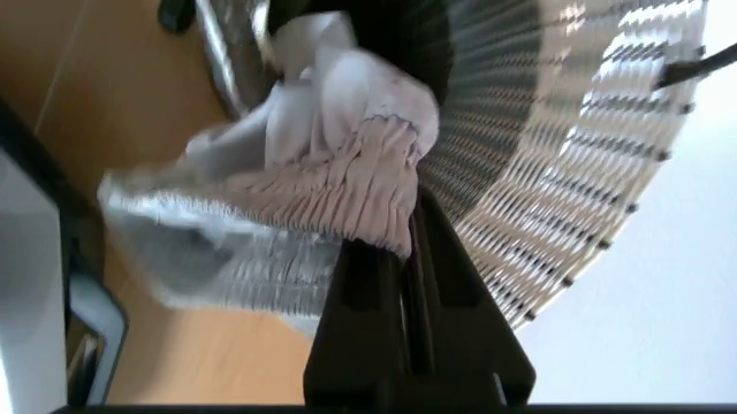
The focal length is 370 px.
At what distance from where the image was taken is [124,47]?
0.48 metres

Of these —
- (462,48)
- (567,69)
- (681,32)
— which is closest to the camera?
(681,32)

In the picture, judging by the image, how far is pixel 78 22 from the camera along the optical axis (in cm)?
45.3

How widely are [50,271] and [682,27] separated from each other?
0.55 meters

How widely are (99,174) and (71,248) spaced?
196 millimetres

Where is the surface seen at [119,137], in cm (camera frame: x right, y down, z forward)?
(-33.5, -9.5, 49.9)

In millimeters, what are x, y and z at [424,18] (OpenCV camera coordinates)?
(74, -245, 482)

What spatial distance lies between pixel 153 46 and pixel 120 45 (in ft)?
0.13

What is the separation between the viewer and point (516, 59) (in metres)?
0.40

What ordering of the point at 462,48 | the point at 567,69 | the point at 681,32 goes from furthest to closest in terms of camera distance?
the point at 462,48 → the point at 567,69 → the point at 681,32

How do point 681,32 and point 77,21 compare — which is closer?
point 681,32

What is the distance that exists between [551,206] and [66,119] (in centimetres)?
57.9

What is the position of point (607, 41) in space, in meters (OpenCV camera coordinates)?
(0.207, -0.143, 0.319)

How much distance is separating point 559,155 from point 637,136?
66mm

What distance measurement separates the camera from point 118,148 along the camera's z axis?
1.641ft

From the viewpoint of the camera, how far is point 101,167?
49.6cm

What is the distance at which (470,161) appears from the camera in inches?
17.41

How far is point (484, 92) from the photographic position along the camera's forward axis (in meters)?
0.44

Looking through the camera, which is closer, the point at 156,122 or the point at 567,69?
the point at 567,69

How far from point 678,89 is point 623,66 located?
48mm

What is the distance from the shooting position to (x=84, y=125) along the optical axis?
1.568 ft

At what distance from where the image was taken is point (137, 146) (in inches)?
20.17

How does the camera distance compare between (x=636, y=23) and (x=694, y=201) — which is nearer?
(x=636, y=23)
